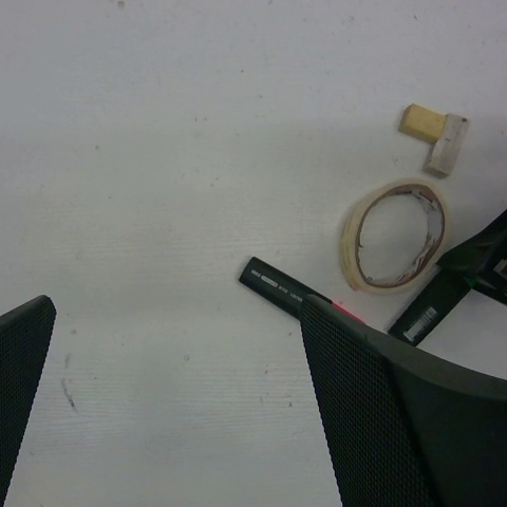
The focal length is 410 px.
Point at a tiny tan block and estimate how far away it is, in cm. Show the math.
Position in the image: (424, 124)
Edge pixels: (402, 116), (443, 131)
Apparent size = √((443 - 402)² + (131 - 116)²) = 44 px
Real size ≈ 3.7 cm
Depth = focal length · real size / apparent size = 410 · 3.7 / 44 = 34.5 cm
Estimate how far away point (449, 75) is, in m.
0.37
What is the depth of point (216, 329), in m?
0.33
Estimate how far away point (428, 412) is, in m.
0.07
